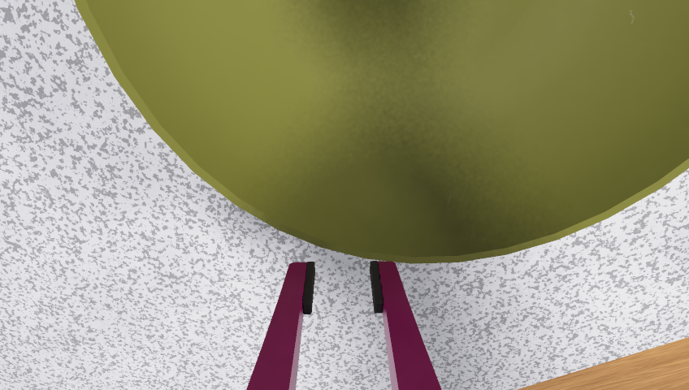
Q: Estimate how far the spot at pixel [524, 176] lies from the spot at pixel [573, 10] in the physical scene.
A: about 2.2 inches
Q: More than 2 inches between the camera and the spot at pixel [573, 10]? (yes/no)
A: yes
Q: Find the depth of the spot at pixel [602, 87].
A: about 4.6 inches
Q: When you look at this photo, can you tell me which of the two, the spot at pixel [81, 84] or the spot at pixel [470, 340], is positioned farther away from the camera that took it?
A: the spot at pixel [470, 340]
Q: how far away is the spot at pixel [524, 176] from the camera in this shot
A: about 5.0 inches
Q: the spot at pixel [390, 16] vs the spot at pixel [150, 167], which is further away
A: the spot at pixel [150, 167]
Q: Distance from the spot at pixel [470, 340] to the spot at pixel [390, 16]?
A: about 7.1 inches
